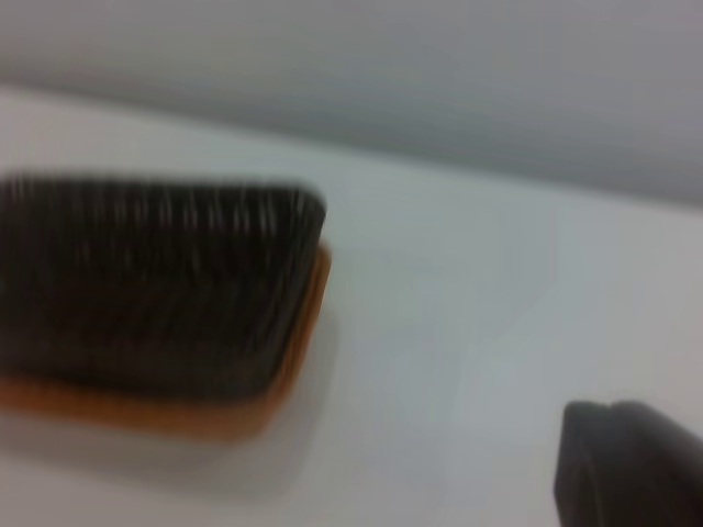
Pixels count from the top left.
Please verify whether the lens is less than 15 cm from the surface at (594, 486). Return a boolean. true
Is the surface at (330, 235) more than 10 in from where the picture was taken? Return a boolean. true
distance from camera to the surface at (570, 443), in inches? 4.7 in
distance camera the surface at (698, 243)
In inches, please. 24.2 in
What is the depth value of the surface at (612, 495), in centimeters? 9.5 cm
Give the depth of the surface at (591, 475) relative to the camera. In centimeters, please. 10.6 cm
